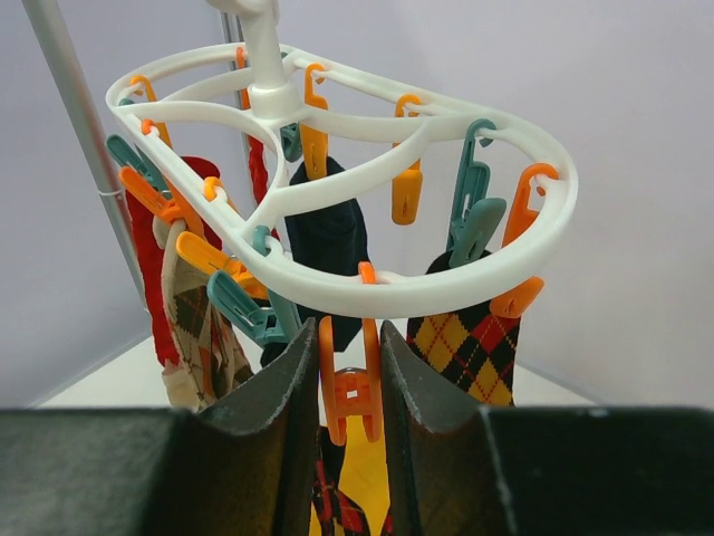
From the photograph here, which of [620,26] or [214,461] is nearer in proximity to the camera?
[214,461]

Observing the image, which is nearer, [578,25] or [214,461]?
[214,461]

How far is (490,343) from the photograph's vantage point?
214 millimetres

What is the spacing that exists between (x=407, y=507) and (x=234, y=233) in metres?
0.10

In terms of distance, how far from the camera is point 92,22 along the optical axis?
60.9cm

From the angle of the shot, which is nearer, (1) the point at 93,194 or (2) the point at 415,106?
(2) the point at 415,106

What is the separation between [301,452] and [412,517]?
2.9 cm

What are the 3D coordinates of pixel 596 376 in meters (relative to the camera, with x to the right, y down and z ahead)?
(0.366, 0.163, 0.656)

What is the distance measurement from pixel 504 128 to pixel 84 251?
73.8 centimetres

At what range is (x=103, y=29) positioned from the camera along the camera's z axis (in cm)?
62.3

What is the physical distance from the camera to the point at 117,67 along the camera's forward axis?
0.66 metres

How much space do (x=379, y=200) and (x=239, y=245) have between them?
628 millimetres

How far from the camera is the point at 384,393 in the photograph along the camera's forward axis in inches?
5.26

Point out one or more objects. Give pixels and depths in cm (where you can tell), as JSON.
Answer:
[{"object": "red sock", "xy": [151, 280], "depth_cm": 28.3}, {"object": "white oval hanger", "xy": [368, 293]}, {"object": "dark navy sock", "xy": [329, 239]}, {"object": "orange peg", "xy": [348, 391], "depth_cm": 15.1}, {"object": "beige argyle sock", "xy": [202, 324], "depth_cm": 25.5}]

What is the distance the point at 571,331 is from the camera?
2.124 feet

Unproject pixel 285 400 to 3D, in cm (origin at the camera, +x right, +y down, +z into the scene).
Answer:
(-1.3, 2.5, 8.2)

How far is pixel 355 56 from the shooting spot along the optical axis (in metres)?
0.66

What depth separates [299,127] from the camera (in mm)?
235
